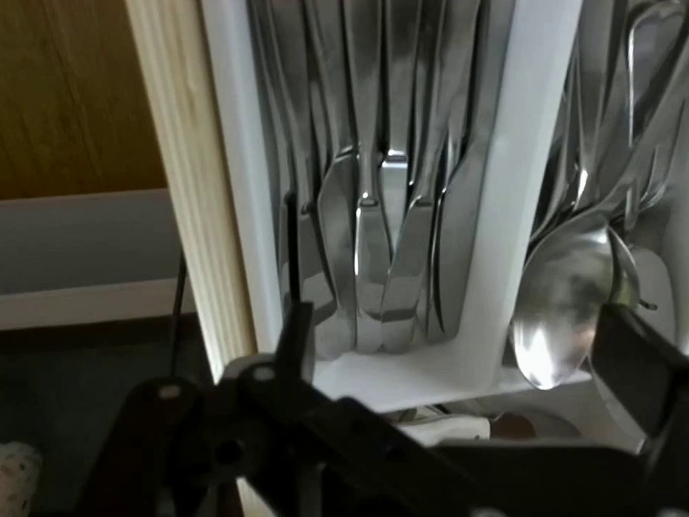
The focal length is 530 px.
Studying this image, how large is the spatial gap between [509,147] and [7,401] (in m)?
0.622

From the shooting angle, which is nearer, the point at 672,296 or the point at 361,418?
the point at 361,418

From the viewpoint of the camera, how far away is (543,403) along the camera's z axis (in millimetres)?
373

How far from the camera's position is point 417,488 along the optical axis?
0.074 metres

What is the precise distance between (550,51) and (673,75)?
7.3 centimetres

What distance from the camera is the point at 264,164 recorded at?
0.211 m

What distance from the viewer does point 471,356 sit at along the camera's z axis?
11.36 inches

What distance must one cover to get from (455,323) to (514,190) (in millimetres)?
93

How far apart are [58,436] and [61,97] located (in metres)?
0.539

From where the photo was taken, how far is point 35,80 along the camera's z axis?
0.839m

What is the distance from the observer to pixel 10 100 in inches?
33.60

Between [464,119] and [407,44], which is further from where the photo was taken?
[464,119]

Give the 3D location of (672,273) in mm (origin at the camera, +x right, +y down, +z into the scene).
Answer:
(179, 8, 285)

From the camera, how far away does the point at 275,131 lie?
0.211 meters

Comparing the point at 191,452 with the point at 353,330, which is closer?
the point at 191,452

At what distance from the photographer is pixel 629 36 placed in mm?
212

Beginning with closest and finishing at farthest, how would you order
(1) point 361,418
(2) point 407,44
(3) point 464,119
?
(1) point 361,418 < (2) point 407,44 < (3) point 464,119

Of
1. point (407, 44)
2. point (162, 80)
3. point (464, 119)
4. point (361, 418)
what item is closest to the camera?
point (361, 418)

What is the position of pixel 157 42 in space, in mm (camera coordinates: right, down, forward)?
(-42, -49, 120)

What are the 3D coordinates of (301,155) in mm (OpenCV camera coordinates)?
(-18, -43, 218)

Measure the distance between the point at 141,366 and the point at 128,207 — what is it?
36.3cm

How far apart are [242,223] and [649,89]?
0.181 meters

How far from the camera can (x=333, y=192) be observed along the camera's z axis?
230 mm
